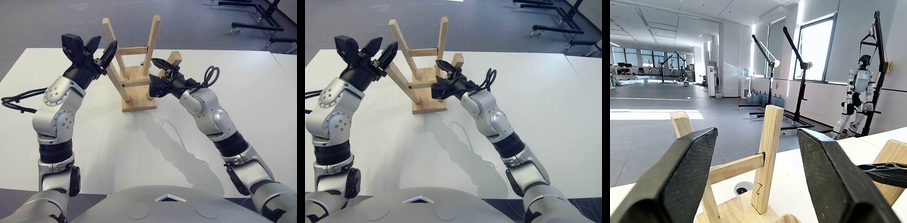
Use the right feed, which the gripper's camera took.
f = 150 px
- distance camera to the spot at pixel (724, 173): 229 millimetres
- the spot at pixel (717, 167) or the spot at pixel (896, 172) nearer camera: the spot at pixel (896, 172)
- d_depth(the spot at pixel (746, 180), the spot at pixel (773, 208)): 84 millimetres
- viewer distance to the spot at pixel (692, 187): 67 millimetres
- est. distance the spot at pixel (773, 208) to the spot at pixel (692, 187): 316 millimetres
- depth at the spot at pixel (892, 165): 154 millimetres
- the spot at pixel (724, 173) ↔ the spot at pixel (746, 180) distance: 199 millimetres
